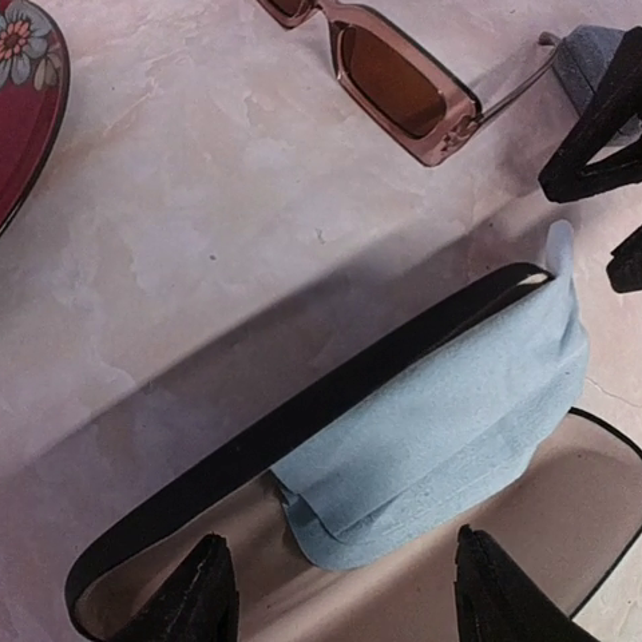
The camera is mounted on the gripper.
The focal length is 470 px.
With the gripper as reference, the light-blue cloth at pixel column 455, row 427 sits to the right.
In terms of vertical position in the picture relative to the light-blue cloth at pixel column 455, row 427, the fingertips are further down.
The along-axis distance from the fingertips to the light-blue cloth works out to 3.6 centimetres.
